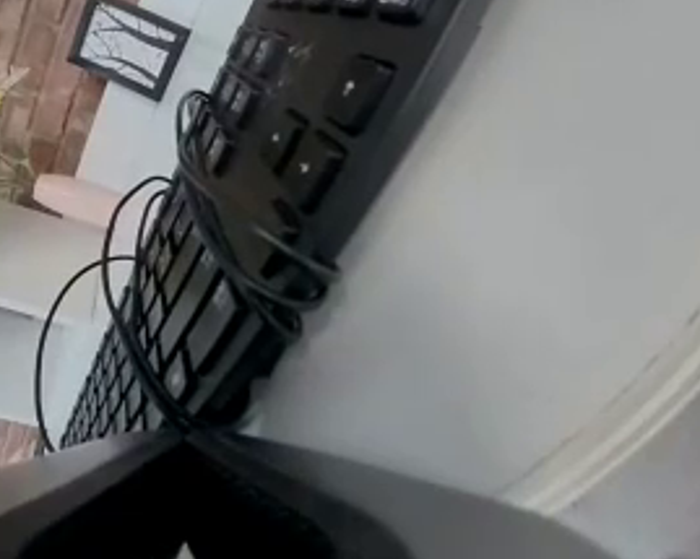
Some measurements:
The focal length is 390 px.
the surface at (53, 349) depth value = 0.577 metres.
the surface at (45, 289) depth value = 0.383 metres.
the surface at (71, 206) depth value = 0.396 metres.
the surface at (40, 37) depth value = 0.384 metres.
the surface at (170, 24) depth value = 0.394 metres.
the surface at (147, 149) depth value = 0.465 metres.
